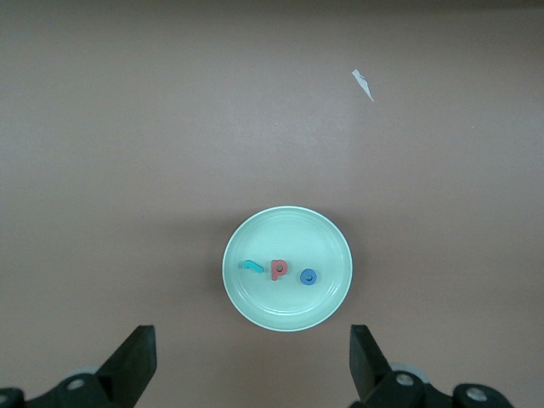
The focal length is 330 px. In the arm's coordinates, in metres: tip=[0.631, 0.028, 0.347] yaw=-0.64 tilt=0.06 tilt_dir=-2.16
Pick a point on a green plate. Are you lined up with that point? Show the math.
Green plate: pixel (295, 235)
Spot straight below the gripper: (267, 216)
Gap right in the picture ≈ 0.043 m
Gap up in the picture ≈ -0.033 m
Picture right, in the arm's axes = (cos(yaw), sin(yaw)) = (cos(-0.64), sin(-0.64)) = (0.802, -0.597)
Picture up, in the arm's axes = (-sin(yaw), cos(yaw)) = (0.597, 0.802)
Move = gap right · picture right + gap up · picture up = 0.043 · (0.802, -0.597) + (-0.033) · (0.597, 0.802) = (0.015, -0.052) m
Goal = tip + move = (0.631, 0.028) + (0.015, -0.052) = (0.646, -0.024) m
Distance to move = √(0.015² + (-0.052)²) = 0.054 m
Lined up (within 0.02 m)? 0.054 ≥ 0.02, so no
